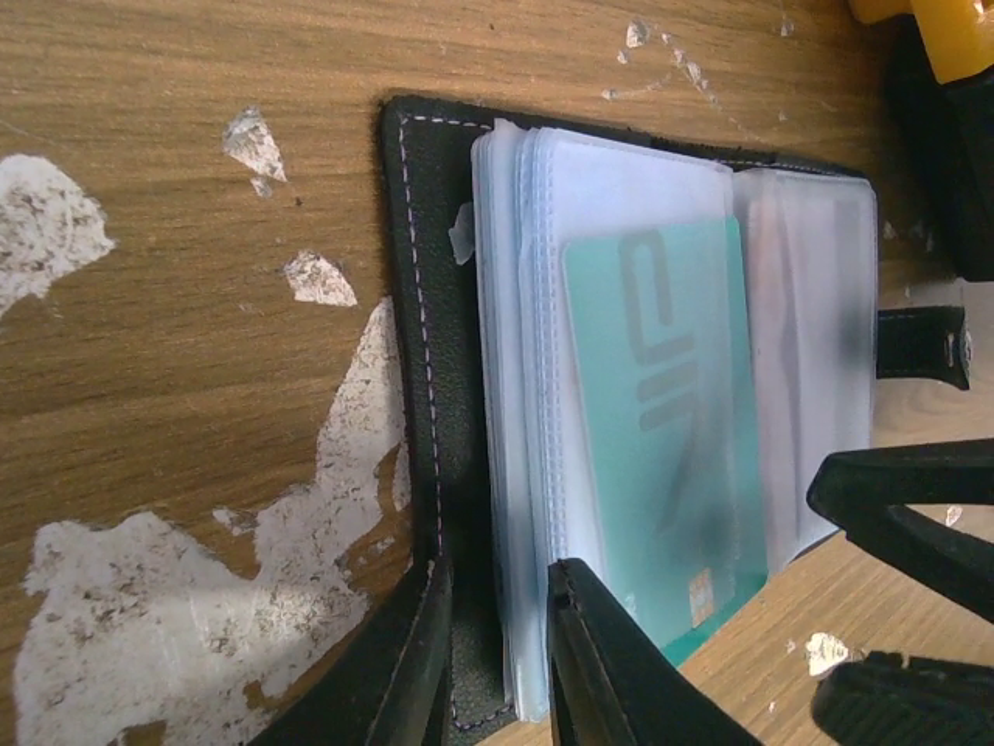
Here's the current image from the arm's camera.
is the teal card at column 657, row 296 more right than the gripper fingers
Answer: Yes
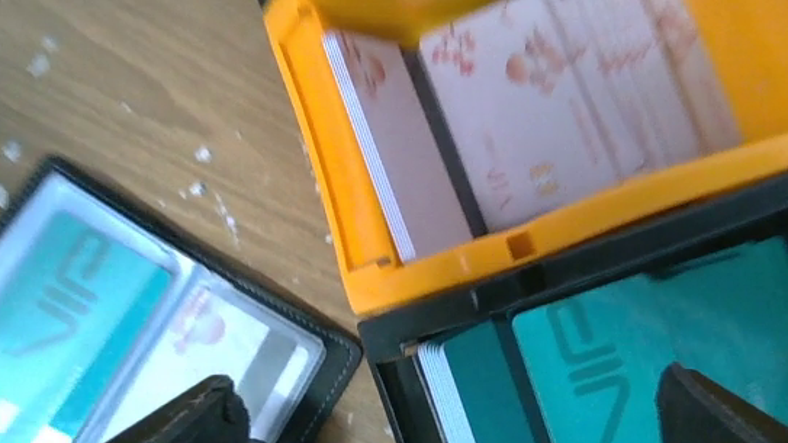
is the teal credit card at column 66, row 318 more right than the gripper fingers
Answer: No
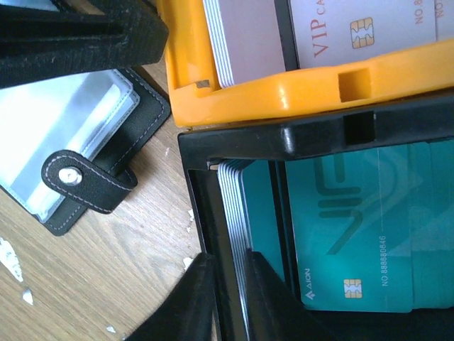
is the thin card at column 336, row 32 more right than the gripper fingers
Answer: Yes
